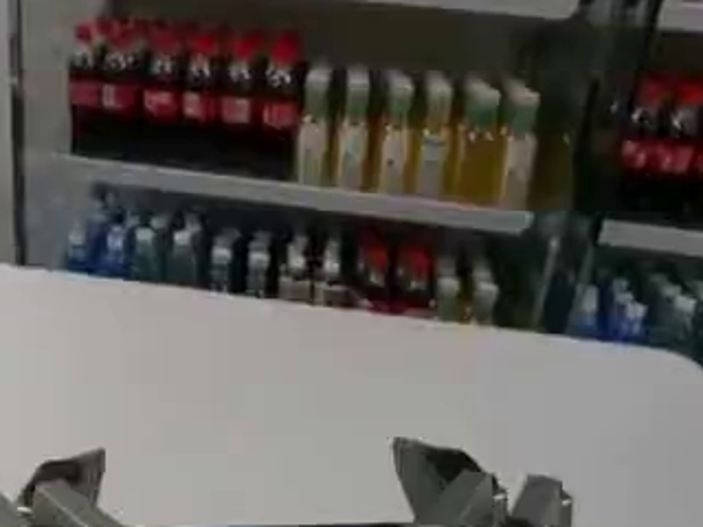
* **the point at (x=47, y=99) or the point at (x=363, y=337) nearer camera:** The point at (x=363, y=337).
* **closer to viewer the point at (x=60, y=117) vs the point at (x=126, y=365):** The point at (x=126, y=365).
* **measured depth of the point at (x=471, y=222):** 1.341 meters.
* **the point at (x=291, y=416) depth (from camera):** 0.465 meters.
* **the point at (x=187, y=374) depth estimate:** 0.496 meters.
